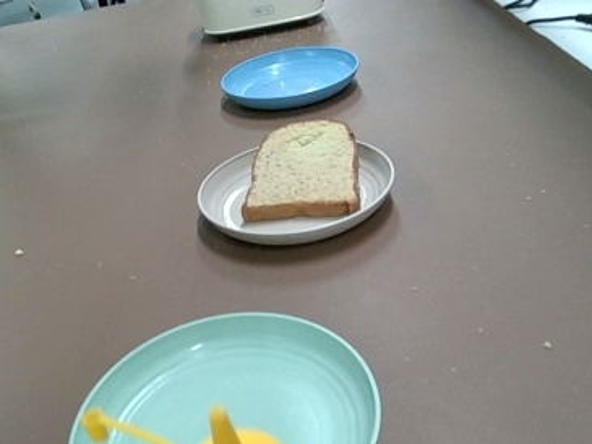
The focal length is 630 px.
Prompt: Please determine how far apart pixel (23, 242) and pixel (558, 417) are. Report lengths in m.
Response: 0.543 metres or so.

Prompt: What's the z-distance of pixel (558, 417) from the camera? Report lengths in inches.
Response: I'd estimate 15.1 inches.

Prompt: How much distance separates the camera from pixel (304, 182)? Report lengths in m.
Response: It's about 0.635 metres away.

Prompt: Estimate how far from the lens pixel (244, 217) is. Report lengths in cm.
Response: The depth is 62.2 centimetres.

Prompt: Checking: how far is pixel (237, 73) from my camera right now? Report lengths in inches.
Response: It's roughly 38.0 inches from the lens.

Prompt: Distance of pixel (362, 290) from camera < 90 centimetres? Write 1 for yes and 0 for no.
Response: 1

